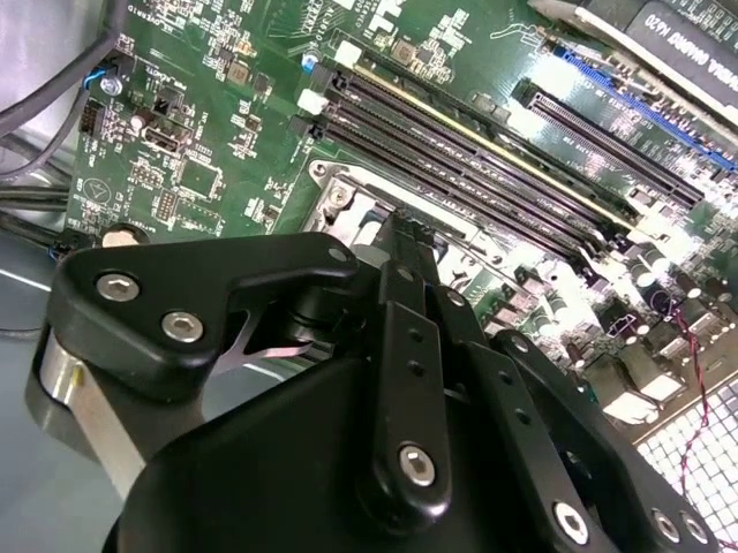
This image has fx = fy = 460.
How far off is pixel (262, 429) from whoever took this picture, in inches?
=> 2.6in
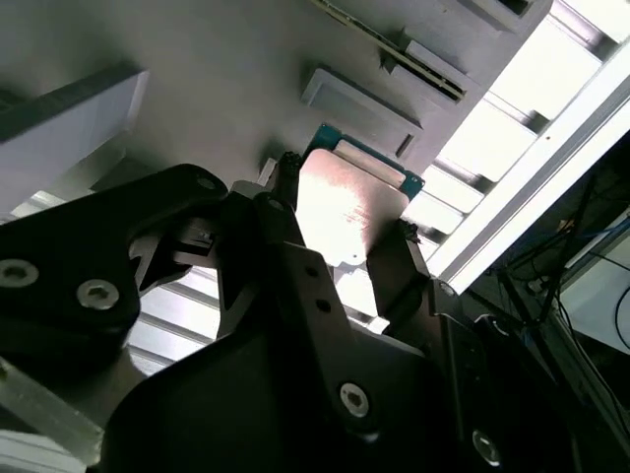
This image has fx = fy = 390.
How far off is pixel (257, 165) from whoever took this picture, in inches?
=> 8.1in
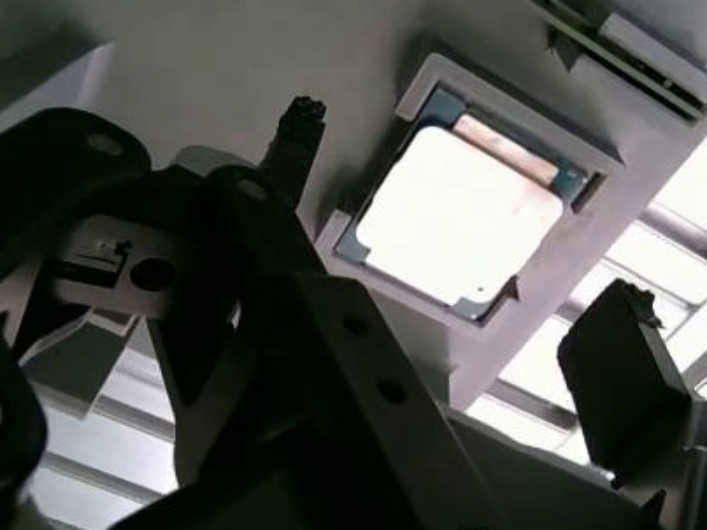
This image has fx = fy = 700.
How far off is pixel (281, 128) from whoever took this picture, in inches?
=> 5.2in
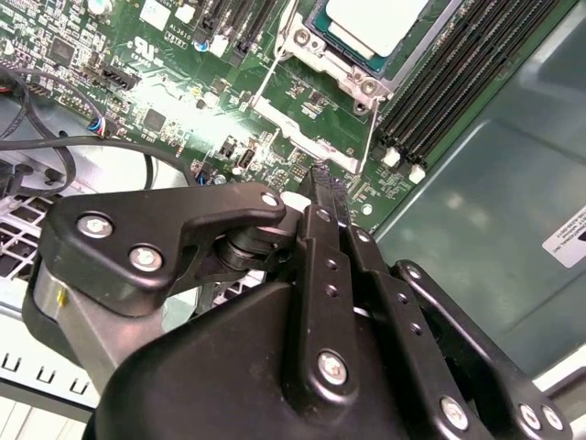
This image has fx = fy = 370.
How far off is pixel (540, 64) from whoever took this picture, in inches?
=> 7.9in
